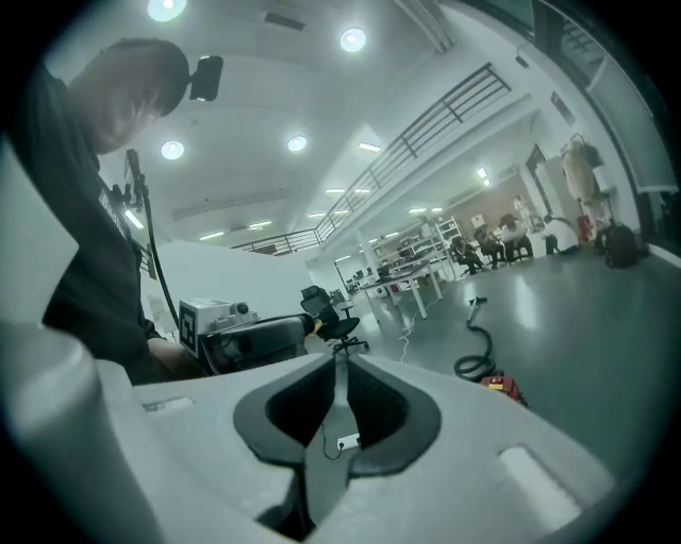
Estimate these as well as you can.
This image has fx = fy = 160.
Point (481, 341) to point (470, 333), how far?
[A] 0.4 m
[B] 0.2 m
B
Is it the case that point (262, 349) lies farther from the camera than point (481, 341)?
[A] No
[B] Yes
A
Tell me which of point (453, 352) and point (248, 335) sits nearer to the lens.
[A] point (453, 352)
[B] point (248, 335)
B
